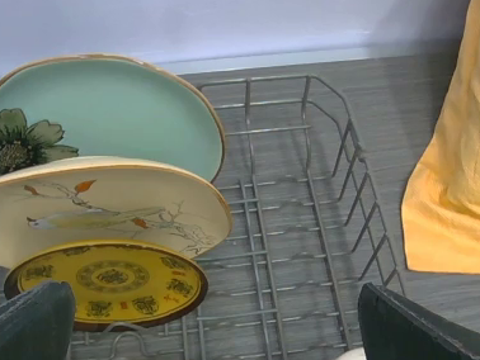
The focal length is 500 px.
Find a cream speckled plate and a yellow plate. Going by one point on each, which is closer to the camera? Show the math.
Cream speckled plate: pixel (28, 211), depth ≈ 35.9 cm
Yellow plate: pixel (139, 283), depth ≈ 39.8 cm
Depths: 35.9 < 39.8
Answer: cream speckled plate
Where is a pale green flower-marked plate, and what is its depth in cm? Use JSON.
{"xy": [62, 108], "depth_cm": 37.9}
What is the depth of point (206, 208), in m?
0.373
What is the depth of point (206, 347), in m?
0.436
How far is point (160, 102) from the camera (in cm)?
37.5
